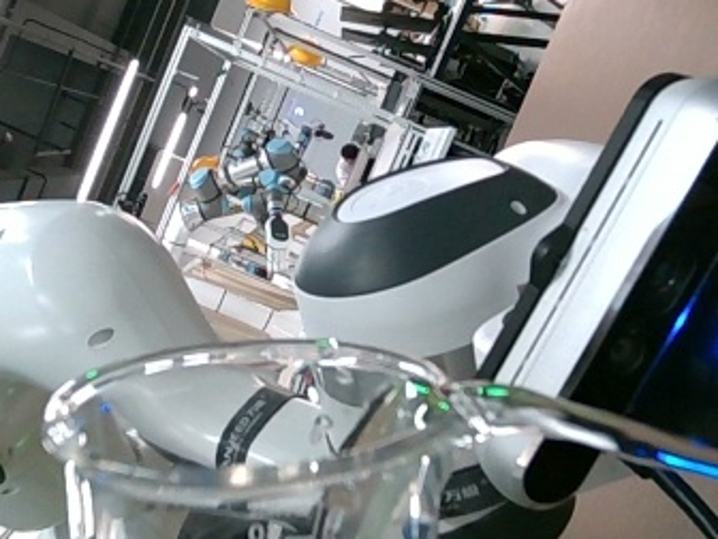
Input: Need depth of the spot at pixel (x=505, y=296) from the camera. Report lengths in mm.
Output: 279 mm.
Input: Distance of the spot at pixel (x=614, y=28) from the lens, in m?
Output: 1.043 m.
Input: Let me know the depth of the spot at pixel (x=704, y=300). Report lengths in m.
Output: 0.208 m.
